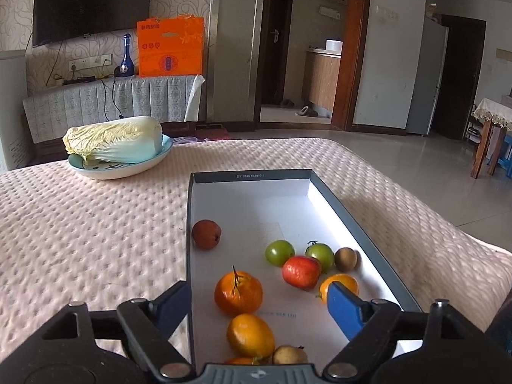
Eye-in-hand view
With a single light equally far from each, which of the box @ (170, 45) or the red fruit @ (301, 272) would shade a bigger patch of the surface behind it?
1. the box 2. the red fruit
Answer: 1
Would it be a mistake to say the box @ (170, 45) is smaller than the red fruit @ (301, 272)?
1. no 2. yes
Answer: 2
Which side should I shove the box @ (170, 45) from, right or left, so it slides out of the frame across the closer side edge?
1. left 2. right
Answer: 2
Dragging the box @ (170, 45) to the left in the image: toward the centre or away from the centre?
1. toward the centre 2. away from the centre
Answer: 2
